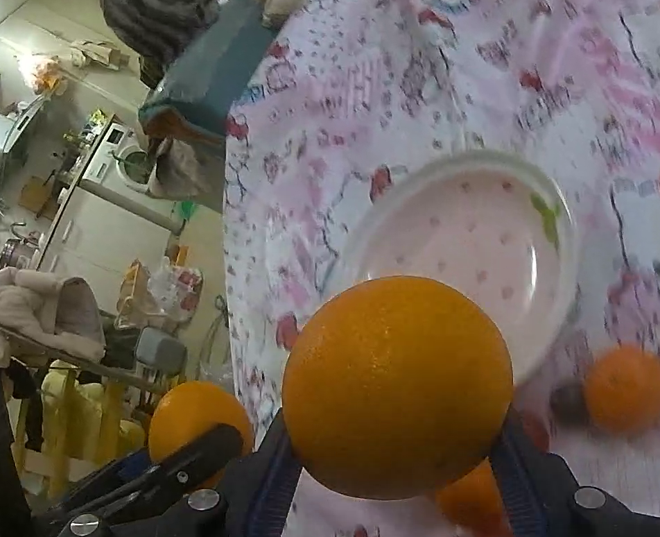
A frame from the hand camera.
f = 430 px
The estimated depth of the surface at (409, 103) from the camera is 41.0 centimetres.
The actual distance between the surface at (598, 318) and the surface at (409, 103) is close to 29.7 centimetres.
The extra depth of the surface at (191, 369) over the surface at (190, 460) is 161.3 centimetres.
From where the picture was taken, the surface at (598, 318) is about 19.5 centimetres away.
